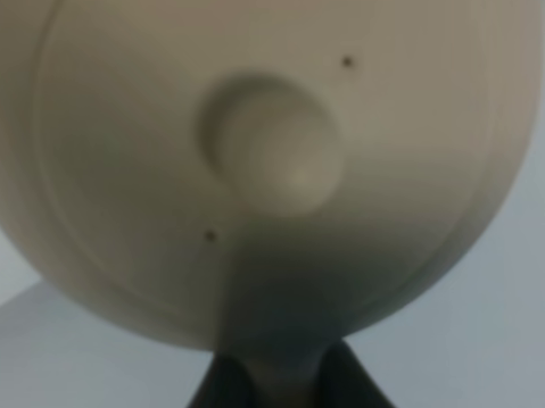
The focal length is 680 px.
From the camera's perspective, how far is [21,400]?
42.9cm

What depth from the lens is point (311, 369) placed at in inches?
4.18

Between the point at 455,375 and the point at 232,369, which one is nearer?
the point at 232,369

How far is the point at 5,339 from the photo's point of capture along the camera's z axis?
430 mm

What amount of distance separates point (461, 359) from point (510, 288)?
0.166 ft

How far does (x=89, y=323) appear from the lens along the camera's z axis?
42.5 centimetres

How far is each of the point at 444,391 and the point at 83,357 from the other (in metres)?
0.219

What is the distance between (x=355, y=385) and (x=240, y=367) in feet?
0.060

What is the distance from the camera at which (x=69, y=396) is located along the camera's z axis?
425mm

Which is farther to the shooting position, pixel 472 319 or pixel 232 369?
pixel 472 319

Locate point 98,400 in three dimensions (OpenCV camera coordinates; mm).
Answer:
(-108, 122, 424)

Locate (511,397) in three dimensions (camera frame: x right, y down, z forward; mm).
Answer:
(134, 109, 394)

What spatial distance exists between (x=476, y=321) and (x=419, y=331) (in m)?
0.032

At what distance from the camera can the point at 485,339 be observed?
39.8 centimetres

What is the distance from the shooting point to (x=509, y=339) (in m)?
0.393

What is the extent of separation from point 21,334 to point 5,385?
0.113 ft

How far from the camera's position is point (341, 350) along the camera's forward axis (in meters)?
0.112

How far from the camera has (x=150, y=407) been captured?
1.379 feet

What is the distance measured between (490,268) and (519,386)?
0.067 meters

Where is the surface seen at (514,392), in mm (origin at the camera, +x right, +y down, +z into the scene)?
(135, 106, 393)
